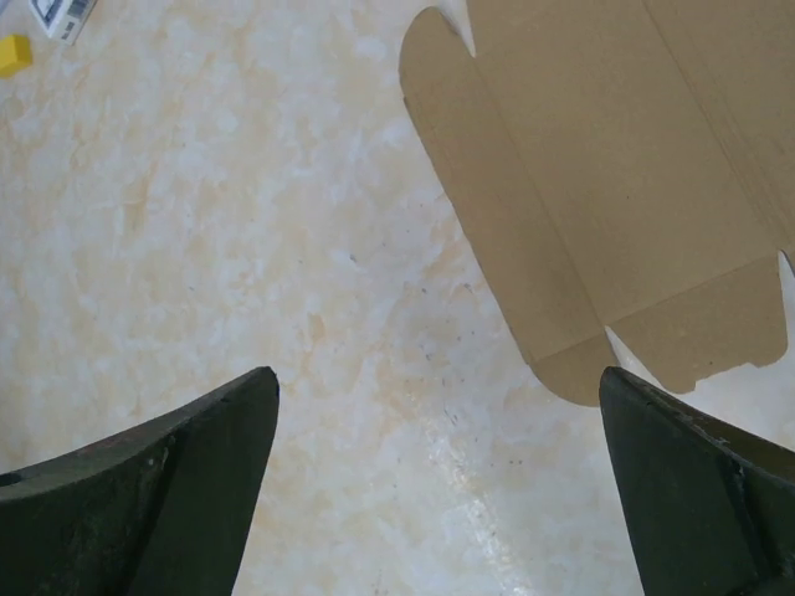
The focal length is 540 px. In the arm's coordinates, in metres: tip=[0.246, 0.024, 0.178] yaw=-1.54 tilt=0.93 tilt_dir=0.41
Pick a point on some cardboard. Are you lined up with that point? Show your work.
Cardboard: at (670, 139)
Where the gripper would land if lowered straight down: (576, 330)
Gap right in the picture ≈ 0.048 m
Gap up in the picture ≈ 0.100 m
Picture right, in the arm's axes = (cos(yaw), sin(yaw)) = (cos(-1.54), sin(-1.54)) = (0.031, -1.000)
Picture up, in the arm's axes = (-sin(yaw), cos(yaw)) = (1.000, 0.031)
Move = gap right × picture right + gap up × picture up = 0.048 × (0.031, -1.000) + 0.100 × (1.000, 0.031) = (0.101, -0.045) m
New position = tip + move = (0.246, 0.024) + (0.101, -0.045) = (0.347, -0.021) m
Distance to move = √(0.101² + (-0.045)²) = 0.111 m
Lined up (within 0.02 m)? 0.111 ≥ 0.02, so no
